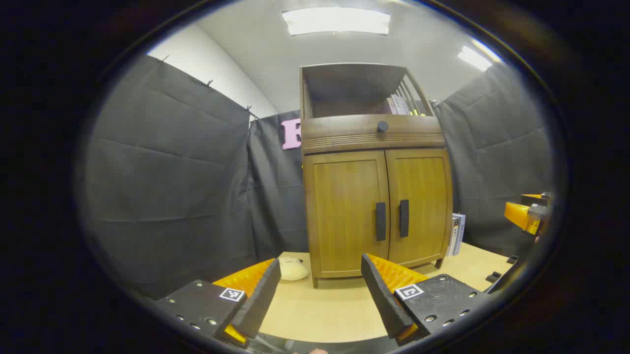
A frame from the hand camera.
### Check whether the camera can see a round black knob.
Yes.

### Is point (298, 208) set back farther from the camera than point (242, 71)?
No.

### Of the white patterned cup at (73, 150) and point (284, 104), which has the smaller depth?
Can't see any white patterned cup.

